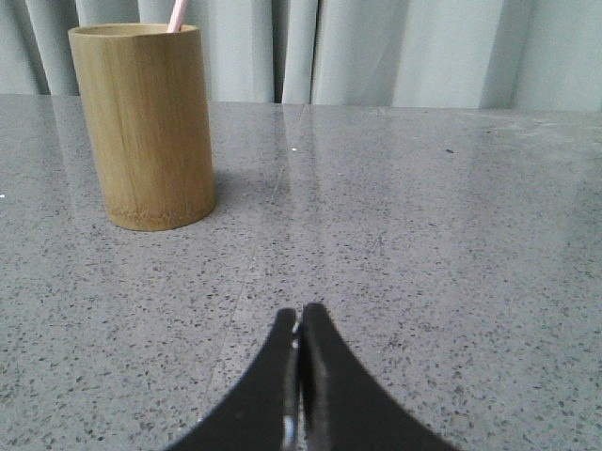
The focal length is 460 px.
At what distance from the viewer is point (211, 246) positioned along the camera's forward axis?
0.306m

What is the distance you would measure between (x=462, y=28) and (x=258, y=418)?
2.134 feet

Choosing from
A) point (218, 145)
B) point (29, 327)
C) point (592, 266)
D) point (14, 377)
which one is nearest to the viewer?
point (14, 377)

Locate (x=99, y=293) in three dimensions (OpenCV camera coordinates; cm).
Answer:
(-11.1, 4.4, 26.0)

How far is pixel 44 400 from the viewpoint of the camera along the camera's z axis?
0.639 feet

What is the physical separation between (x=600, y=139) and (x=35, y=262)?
56.5cm

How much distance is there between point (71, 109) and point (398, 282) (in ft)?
1.749

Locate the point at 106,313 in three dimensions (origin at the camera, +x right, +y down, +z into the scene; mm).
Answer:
(-100, 52, 245)

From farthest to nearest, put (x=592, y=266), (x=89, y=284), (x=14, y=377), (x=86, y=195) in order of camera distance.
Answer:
(x=86, y=195) → (x=592, y=266) → (x=89, y=284) → (x=14, y=377)

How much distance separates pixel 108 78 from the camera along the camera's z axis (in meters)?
0.272

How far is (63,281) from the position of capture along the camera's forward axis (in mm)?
271

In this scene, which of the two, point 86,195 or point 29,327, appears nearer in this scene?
point 29,327

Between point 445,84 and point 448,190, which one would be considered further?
point 445,84

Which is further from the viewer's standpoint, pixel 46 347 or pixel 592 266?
pixel 592 266

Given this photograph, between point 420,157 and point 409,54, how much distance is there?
0.843ft

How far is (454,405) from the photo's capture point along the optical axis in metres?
0.194

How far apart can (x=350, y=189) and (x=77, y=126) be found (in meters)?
0.353

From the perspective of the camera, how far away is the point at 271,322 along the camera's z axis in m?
0.239

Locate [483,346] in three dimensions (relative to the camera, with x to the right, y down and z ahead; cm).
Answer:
(8.9, 6.4, 22.5)

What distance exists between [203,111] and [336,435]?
0.919 feet

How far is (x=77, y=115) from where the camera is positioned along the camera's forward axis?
0.593 m

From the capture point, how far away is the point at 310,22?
2.024ft

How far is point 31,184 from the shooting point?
1.299 feet
